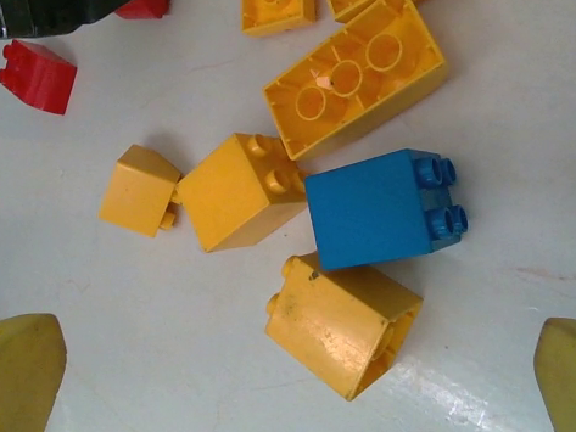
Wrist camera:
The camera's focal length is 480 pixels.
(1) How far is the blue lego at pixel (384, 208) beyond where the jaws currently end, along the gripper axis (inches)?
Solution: about 2.2 in
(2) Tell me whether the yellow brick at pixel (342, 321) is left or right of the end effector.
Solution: right
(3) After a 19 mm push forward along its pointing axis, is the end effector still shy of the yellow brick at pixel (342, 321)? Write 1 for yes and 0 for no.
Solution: 1
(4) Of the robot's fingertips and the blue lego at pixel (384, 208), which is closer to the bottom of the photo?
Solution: the robot's fingertips
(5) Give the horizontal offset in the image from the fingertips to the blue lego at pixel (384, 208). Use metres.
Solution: right by 0.026 m
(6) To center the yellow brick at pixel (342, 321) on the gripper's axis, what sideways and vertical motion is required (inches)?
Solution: right by 0.5 in / down by 1.6 in
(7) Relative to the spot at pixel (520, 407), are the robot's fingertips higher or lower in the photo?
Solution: higher
